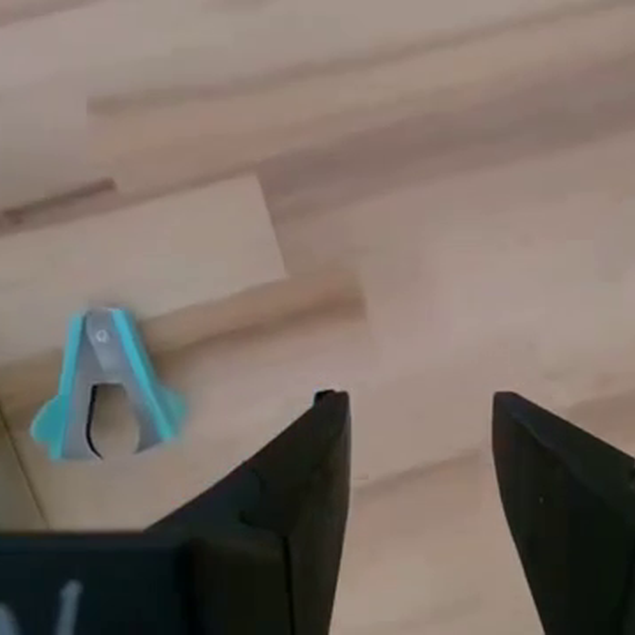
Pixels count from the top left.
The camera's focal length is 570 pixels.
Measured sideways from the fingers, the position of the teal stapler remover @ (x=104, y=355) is 10.8 centimetres left.
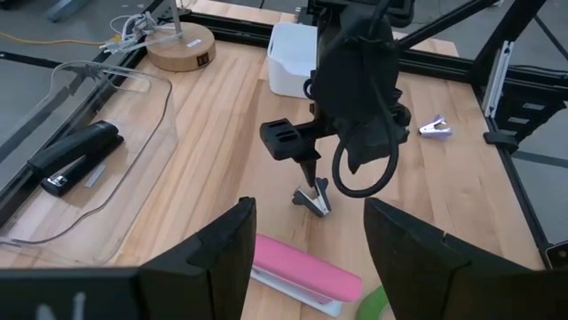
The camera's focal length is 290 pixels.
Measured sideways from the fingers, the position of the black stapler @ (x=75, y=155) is 30.0 centimetres left.
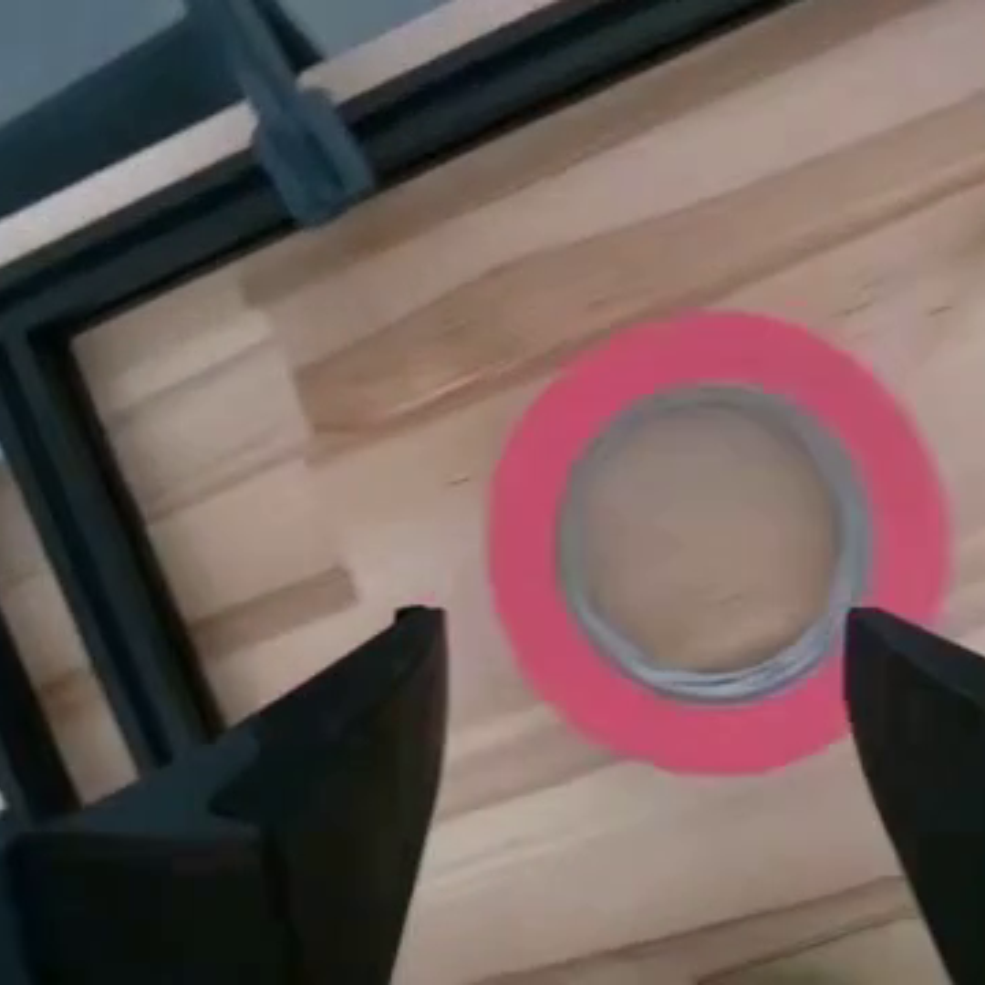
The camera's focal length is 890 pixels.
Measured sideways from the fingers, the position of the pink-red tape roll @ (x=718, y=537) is 3.0 centimetres right.
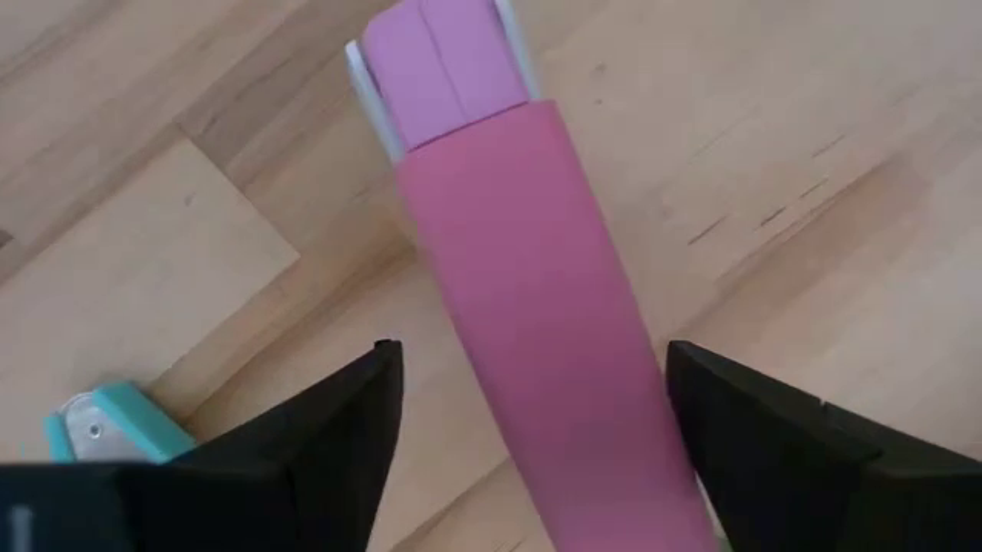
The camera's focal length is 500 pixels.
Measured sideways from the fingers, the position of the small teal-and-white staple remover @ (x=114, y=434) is 11.2 centimetres left.
